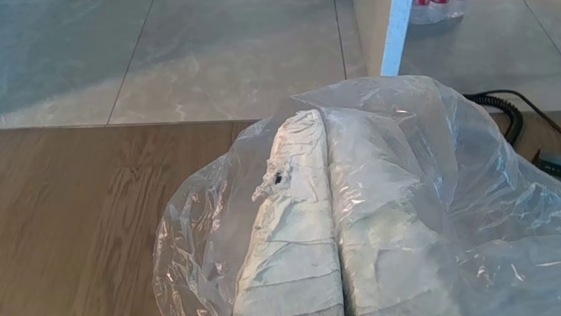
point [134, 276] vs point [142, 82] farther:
Point [142, 82]
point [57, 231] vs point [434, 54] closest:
Point [57, 231]
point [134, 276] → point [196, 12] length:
89.0 cm
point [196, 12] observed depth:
135.9 cm
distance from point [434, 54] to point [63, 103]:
101.3 cm
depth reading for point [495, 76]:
111.0 cm
